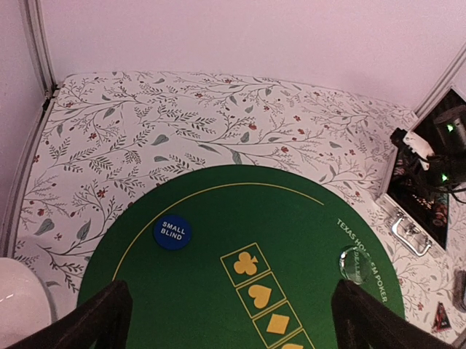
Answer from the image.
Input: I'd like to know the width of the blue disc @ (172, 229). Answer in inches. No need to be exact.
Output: 2 in
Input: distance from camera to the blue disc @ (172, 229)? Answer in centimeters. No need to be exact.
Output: 31 cm
